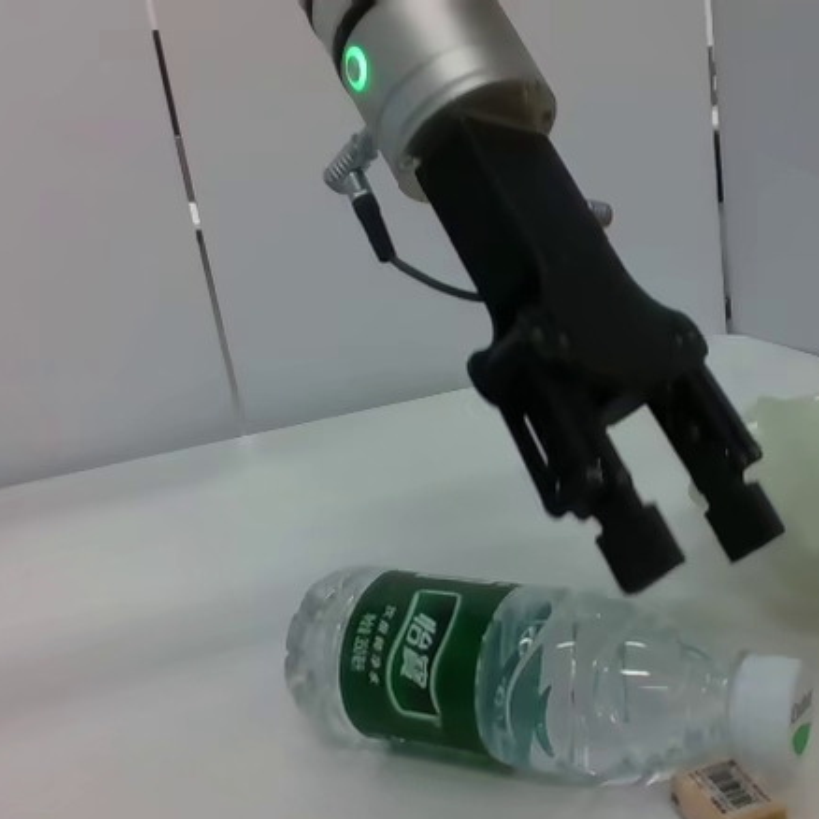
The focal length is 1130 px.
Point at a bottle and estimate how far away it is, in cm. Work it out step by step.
Location: (518, 674)
Edges: (286, 654), (808, 712)
Span in the image = √((808 - 286)² + (712 - 654)²) = 525 px
Actual span ≈ 17.7 cm
Depth = focal length · actual span / span in the image = 1130 · 17.7 / 525 = 38.1 cm
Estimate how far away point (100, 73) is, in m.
0.761
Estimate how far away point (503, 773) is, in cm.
38.4
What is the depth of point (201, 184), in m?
0.803
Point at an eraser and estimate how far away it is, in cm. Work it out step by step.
Location: (730, 799)
Edges: (679, 816), (769, 796)
Span in the image = √((769 - 679)² + (816 - 796)²) = 92 px
Actual span ≈ 2.9 cm
Depth = focal length · actual span / span in the image = 1130 · 2.9 / 92 = 35.6 cm
